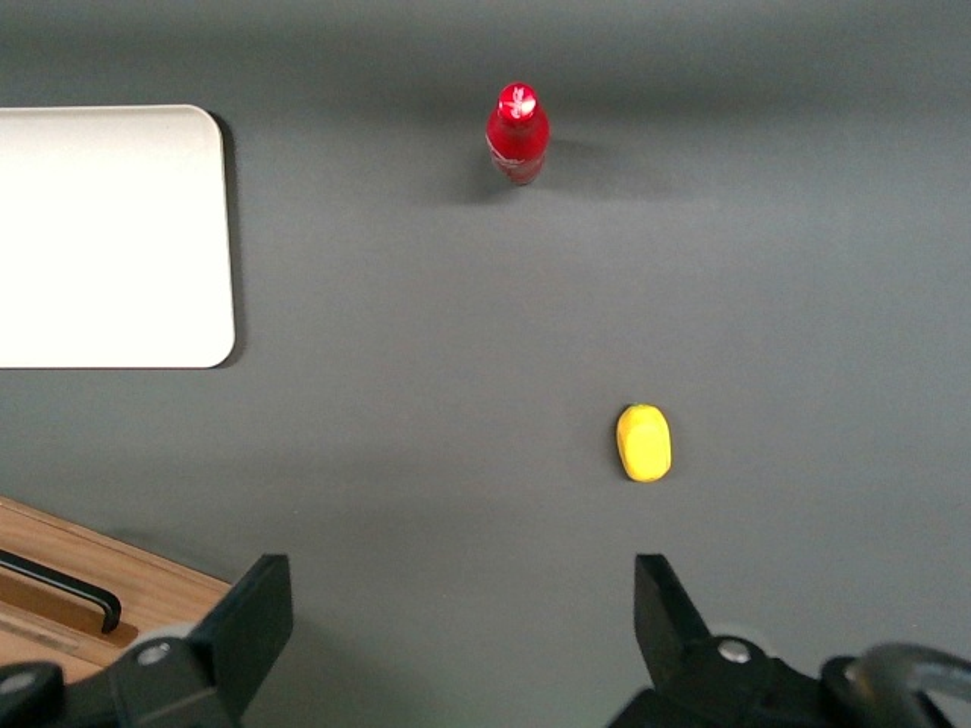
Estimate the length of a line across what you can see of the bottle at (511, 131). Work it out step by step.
Actual size ≈ 5.1 cm
Endpoints: (487, 126), (548, 140)
Size in the image = sqrt((548 - 487)^2 + (140 - 126)^2) = 63 px
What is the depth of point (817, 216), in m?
0.580
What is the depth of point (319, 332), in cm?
61.3
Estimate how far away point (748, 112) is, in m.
0.568
